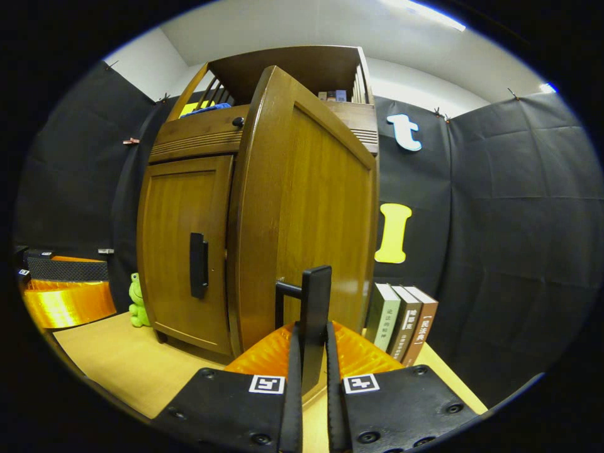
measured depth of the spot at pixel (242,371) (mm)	69
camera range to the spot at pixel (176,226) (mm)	387
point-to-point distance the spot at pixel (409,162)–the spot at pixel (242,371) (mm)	1129
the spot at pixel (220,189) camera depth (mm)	378
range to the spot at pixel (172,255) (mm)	388
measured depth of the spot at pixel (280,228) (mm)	148
